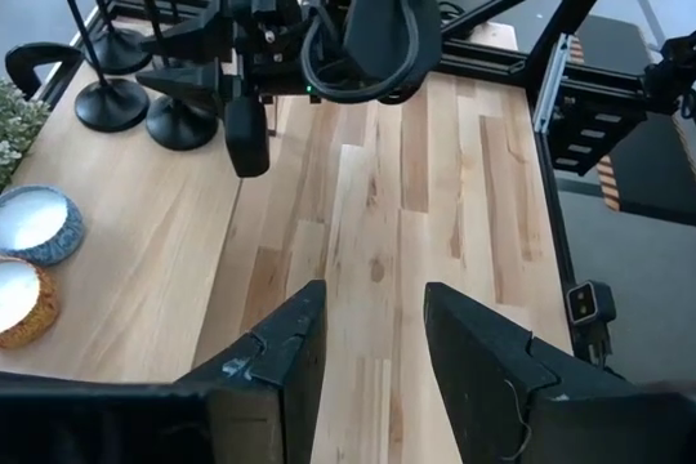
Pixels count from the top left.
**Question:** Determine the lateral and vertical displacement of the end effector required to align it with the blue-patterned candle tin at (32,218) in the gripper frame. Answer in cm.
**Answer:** Left 24.6 centimeters / down 4.1 centimeters.

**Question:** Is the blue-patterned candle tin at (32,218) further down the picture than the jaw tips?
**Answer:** No.

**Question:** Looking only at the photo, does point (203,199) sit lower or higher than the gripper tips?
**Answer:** Higher.

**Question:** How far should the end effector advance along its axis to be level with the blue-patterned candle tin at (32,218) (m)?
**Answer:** 0.204 meters.

